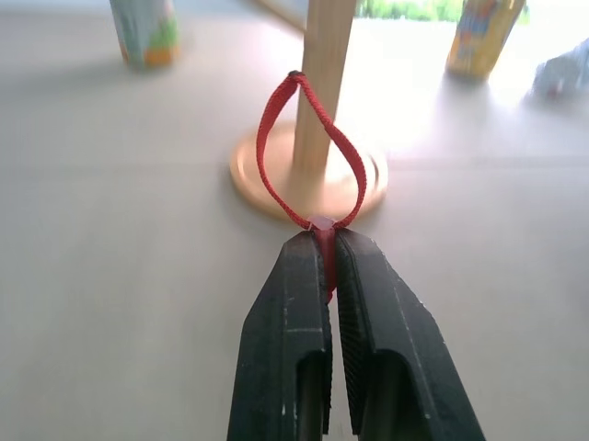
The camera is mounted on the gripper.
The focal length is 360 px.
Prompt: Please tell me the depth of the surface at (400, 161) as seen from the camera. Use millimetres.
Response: 343

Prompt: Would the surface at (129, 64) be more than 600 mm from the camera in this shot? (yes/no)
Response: No.

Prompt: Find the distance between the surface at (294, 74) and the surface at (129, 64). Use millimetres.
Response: 433

